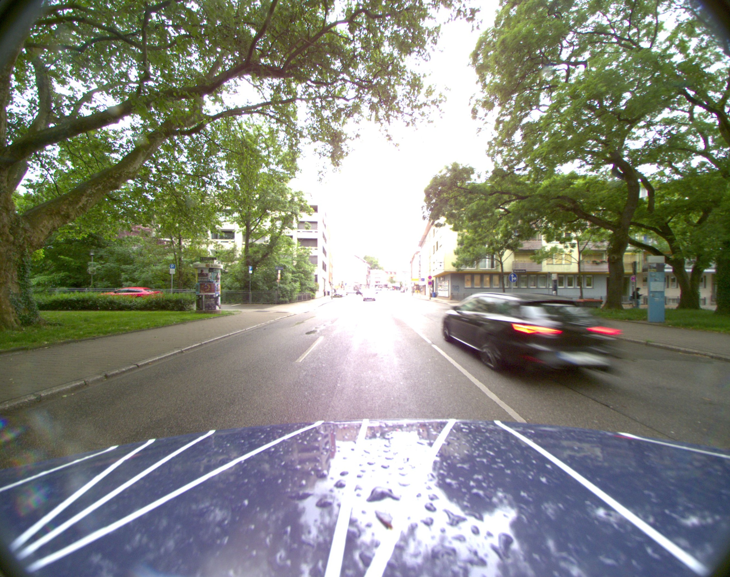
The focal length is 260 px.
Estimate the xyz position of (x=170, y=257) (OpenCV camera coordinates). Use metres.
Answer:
(-23.57, -4.04, 30.89)

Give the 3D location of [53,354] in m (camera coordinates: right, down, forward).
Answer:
(-7.59, 1.53, 6.21)

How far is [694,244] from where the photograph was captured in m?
10.4

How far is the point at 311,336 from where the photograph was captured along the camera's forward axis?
29.9 ft

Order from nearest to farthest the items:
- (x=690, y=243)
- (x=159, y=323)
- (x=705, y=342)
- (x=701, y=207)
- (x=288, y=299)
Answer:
(x=705, y=342) < (x=159, y=323) < (x=690, y=243) < (x=701, y=207) < (x=288, y=299)

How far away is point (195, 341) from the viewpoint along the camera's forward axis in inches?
321

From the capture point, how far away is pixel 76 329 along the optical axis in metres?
8.12

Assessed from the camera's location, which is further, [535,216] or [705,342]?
[535,216]

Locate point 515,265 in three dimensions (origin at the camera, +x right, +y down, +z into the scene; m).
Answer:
(19.41, -3.37, 33.32)

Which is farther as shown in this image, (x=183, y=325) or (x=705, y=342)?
(x=183, y=325)

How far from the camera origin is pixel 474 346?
17.9ft

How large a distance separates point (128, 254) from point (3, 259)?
77.6 ft

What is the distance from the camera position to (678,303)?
625 inches

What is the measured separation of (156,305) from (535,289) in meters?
40.9

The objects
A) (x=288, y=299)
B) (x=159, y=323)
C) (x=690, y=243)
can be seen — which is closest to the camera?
(x=159, y=323)

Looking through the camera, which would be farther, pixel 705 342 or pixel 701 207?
pixel 701 207

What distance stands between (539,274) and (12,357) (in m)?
43.0

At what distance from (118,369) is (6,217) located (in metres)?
5.92

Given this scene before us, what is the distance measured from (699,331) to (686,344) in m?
2.66

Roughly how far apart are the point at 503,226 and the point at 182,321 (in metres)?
23.5

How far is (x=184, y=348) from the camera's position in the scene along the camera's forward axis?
7.23 m

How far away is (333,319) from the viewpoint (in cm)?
1412

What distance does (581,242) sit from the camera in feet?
93.8
